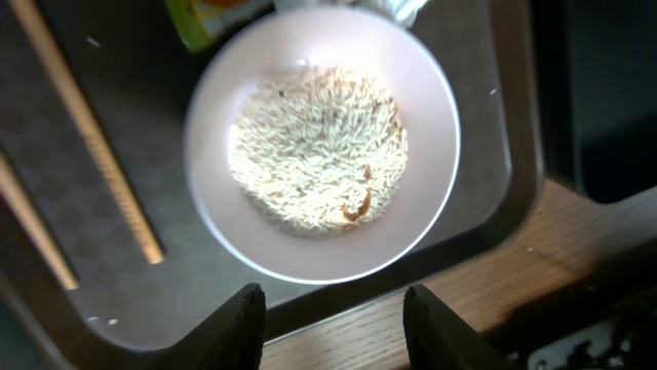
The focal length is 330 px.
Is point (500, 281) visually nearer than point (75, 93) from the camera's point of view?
No

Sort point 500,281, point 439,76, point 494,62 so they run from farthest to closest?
point 500,281, point 494,62, point 439,76

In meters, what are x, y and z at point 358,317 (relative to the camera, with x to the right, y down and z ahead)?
(0.019, 0.088, 0.223)

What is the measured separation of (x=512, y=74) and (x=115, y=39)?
0.209m

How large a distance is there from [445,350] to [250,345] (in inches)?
2.01

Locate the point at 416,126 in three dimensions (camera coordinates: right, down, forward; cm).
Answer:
(4.4, -3.0, 17.1)

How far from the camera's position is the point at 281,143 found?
0.557ft

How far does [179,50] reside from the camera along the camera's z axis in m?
0.159

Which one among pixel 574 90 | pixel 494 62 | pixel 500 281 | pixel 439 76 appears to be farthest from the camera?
pixel 500 281

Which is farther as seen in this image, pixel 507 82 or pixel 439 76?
pixel 507 82

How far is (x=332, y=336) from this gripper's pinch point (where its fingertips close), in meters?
0.144

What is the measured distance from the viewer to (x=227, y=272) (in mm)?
192

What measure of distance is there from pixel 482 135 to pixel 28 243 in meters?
0.255

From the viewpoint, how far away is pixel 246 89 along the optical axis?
0.164 meters

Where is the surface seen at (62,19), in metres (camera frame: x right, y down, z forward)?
(-0.118, -0.073, 0.145)

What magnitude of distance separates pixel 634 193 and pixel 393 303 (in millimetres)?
159

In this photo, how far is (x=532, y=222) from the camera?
23.4cm

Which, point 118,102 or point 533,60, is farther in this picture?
point 533,60

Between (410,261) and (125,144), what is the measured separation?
175 mm

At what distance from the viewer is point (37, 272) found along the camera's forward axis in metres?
0.167

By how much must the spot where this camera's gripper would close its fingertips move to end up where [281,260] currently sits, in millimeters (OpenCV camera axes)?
(-22, 2, 64)

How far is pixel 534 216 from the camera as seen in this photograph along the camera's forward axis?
23.3 centimetres

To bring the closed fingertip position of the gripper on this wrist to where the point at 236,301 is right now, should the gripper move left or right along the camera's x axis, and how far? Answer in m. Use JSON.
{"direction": "left", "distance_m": 0.022}

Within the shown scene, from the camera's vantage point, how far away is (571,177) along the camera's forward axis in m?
0.188

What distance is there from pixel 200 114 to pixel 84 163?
0.256 feet

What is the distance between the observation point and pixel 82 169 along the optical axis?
0.161 meters

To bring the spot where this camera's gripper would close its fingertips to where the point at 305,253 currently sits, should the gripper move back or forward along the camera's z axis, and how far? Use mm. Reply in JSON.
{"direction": "forward", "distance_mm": 75}
